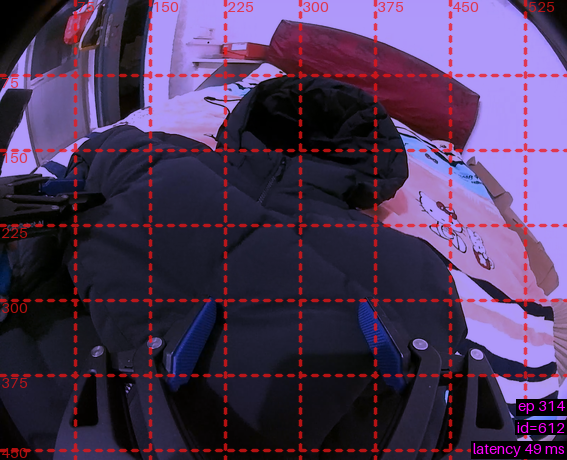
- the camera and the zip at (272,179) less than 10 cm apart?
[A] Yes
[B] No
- B
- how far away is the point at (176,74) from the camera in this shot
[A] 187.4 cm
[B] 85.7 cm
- B
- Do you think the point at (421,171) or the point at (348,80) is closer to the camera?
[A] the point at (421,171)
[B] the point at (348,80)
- A
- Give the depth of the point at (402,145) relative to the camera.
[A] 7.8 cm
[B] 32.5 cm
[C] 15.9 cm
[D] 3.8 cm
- B
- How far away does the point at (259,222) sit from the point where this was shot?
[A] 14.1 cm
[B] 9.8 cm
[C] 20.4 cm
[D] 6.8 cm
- A
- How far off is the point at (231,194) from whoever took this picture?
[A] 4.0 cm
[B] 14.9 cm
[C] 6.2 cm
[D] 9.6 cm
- B
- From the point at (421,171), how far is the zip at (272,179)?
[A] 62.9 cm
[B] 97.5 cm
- A
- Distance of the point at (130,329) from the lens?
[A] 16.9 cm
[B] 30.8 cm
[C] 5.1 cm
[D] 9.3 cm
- D
